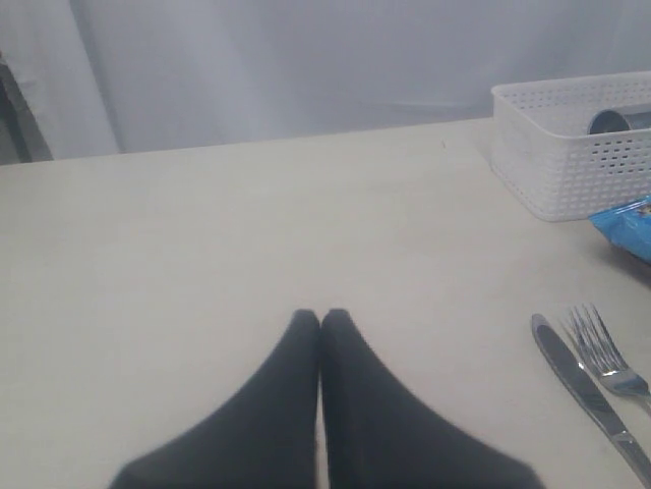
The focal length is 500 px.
For point (x=409, y=218) versus point (x=399, y=79), the deeper object is point (x=399, y=79).
For point (x=135, y=229) versus point (x=459, y=421), the deeper object is point (x=135, y=229).
For point (x=504, y=89) versus point (x=622, y=34), the deeper object is point (x=622, y=34).
The distance between the lens and point (x=57, y=77) is 69.9 centimetres.
Measured point to point, point (x=399, y=79) and point (x=504, y=89) are 26.4 centimetres apart.
In the real scene, point (x=622, y=34) and point (x=57, y=77) are separated by 83.7 centimetres, point to point.
